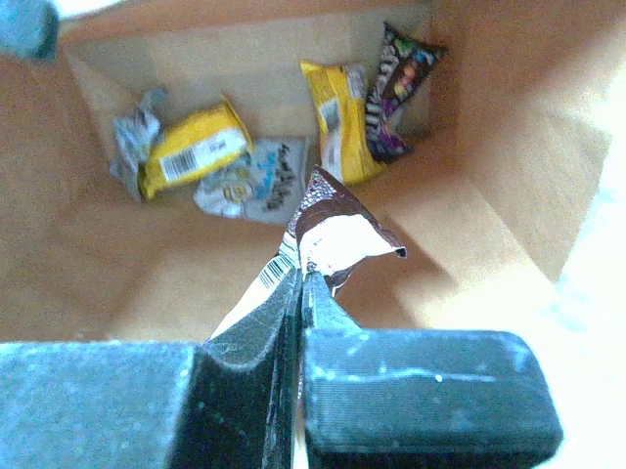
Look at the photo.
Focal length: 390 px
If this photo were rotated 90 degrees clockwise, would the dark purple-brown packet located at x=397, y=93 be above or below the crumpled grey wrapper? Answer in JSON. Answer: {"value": "below"}
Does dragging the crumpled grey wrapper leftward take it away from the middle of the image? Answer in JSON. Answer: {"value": "yes"}
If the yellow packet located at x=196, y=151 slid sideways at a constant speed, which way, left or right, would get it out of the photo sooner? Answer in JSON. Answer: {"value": "left"}
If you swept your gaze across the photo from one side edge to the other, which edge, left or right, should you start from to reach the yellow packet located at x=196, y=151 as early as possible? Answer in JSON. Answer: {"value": "left"}
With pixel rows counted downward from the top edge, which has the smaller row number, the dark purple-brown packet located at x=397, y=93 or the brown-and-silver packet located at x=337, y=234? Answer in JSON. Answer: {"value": "the dark purple-brown packet"}
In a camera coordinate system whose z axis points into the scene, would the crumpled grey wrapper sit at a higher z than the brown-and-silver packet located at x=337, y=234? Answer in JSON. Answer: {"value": "yes"}
